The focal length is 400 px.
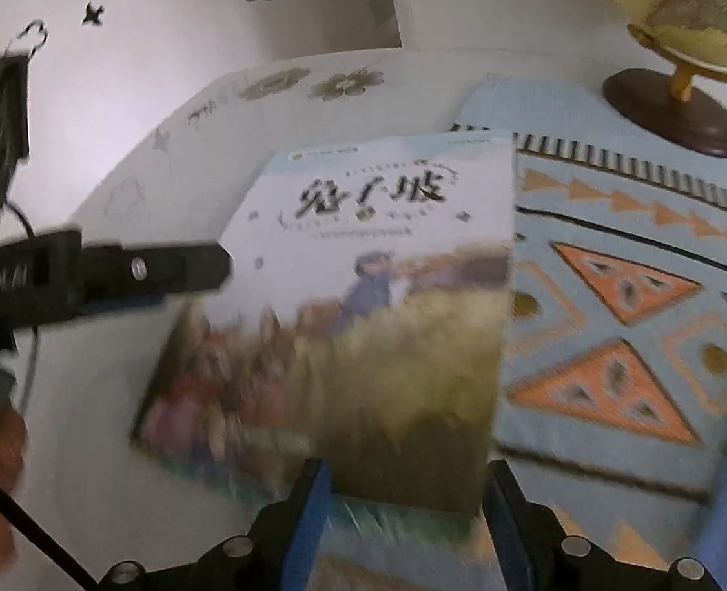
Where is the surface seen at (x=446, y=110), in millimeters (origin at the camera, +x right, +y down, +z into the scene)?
(61, -150, 290)

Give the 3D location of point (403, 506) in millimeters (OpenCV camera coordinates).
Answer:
(12, 69, 117)

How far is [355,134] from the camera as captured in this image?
293 mm

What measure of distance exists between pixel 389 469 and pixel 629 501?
0.296ft

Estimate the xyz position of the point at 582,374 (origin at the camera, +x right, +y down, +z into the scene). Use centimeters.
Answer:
(8.7, 2.9, 13.9)

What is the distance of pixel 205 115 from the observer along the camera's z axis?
1.397ft

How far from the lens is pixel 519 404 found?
138 millimetres

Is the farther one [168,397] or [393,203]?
[393,203]

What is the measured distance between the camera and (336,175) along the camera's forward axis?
24.6 cm

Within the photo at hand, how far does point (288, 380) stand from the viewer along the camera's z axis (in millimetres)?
158

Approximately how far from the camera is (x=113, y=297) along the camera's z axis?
102mm

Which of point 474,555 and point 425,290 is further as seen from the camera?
point 425,290

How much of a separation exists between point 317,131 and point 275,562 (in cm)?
31.1

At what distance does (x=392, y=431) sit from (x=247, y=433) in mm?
59

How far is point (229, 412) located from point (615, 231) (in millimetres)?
210

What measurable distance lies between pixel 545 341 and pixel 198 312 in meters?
0.169

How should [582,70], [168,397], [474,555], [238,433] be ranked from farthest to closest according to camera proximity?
[582,70] > [168,397] > [238,433] > [474,555]

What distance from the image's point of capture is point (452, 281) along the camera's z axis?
0.543 feet

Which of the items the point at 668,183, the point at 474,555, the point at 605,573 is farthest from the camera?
the point at 668,183

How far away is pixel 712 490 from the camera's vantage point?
9.4 centimetres

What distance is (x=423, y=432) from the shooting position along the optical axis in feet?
0.425

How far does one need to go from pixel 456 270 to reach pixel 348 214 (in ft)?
0.250

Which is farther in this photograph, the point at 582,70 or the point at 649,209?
the point at 582,70
